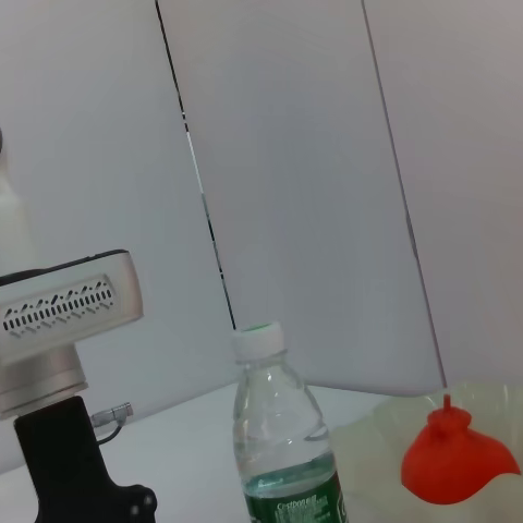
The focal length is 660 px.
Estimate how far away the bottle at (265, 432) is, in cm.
40.9
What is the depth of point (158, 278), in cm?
98.7
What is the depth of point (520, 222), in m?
0.610
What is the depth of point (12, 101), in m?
0.889
